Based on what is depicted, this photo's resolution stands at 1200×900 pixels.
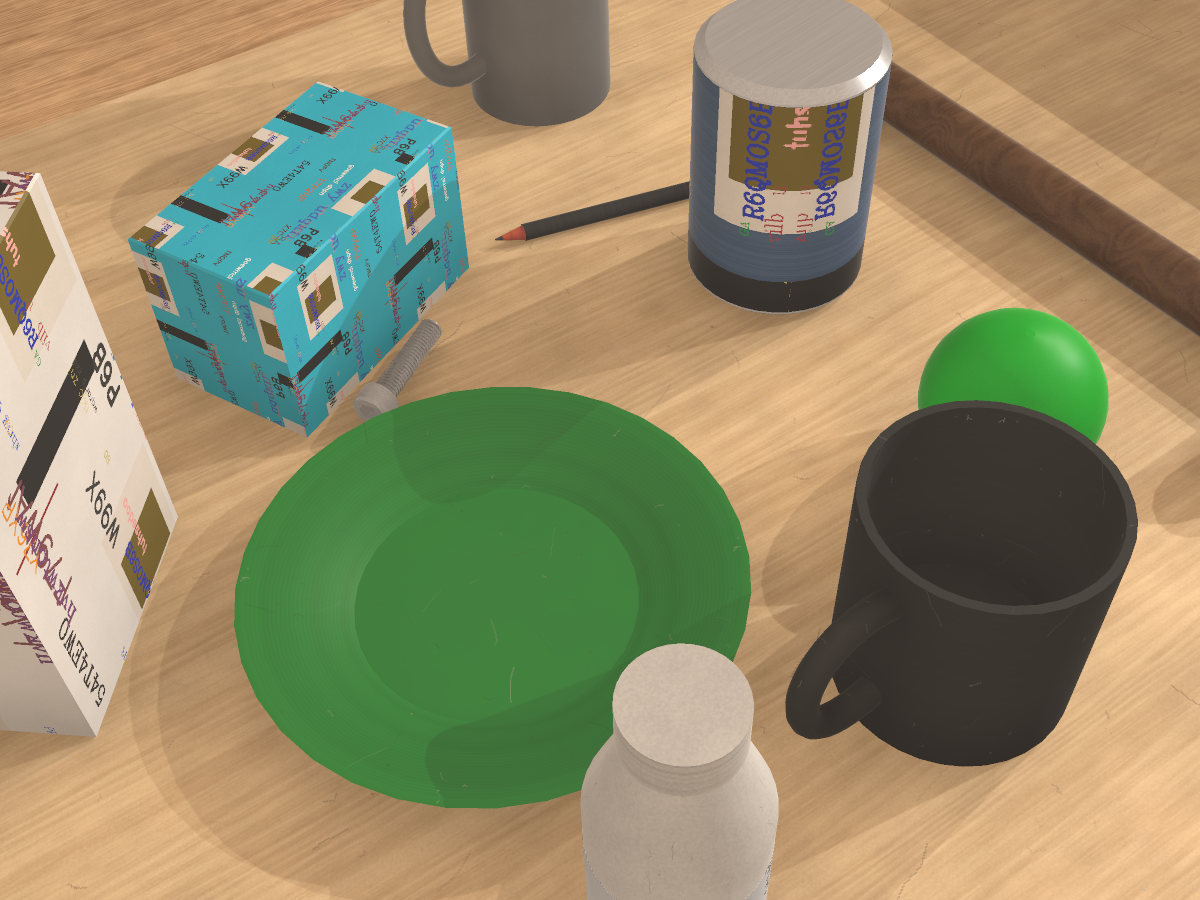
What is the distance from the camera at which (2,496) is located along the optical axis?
39.1 cm

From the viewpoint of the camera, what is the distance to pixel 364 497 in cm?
51.2

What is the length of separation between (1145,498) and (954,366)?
0.095 metres

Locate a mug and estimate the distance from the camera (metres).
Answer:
(978, 539), 0.481 metres

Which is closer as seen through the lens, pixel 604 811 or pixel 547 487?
pixel 604 811

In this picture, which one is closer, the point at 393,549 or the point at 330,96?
the point at 393,549

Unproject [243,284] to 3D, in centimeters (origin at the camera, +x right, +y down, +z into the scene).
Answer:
(-12.5, -5.8, 49.5)

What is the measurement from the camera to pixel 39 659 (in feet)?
1.400

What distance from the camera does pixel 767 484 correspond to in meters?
0.526

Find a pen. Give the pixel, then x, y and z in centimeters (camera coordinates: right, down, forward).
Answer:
(598, 213), at (-0.1, -10.4, 62.2)

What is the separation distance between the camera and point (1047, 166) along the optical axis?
23.84 inches

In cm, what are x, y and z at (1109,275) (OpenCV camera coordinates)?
(21.3, -7.3, 59.0)

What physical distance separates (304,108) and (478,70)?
0.400ft

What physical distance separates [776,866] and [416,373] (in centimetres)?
24.7

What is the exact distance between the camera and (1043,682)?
0.415 meters

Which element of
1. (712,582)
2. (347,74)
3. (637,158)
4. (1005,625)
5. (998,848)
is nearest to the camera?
(1005,625)

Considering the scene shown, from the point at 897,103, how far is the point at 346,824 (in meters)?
0.408

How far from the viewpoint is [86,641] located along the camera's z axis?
450 millimetres

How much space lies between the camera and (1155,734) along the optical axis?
45.3 cm
